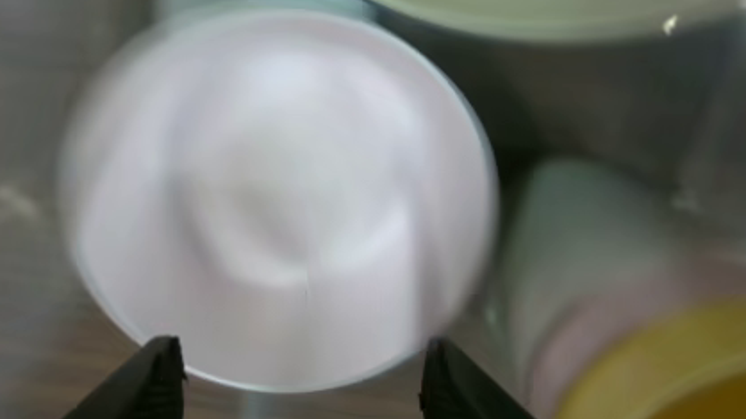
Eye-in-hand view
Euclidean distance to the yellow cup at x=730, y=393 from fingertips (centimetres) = 8
